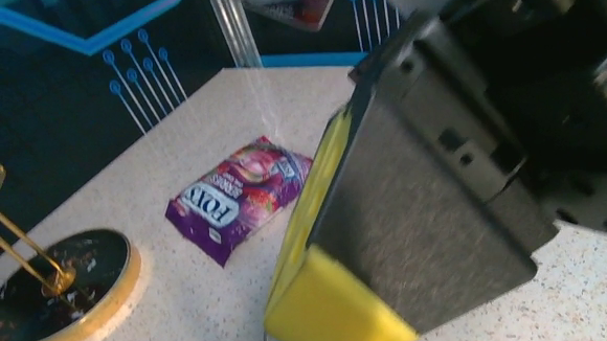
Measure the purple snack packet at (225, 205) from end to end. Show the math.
True size: about 14.8 cm
Edges: (191, 239), (286, 149)
Apparent size = sqrt((286 - 191)^2 + (239 - 149)^2) = 131 px
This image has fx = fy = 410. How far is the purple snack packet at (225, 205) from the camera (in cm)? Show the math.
Distance = focal length * true size / apparent size = 410 * 14.8 / 131 = 46.3 cm
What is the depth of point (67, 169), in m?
0.576
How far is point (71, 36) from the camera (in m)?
0.555
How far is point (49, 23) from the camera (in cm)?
53.0
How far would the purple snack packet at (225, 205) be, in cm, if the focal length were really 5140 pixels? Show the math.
Distance = focal length * true size / apparent size = 5140 * 14.8 / 131 = 580.7 cm
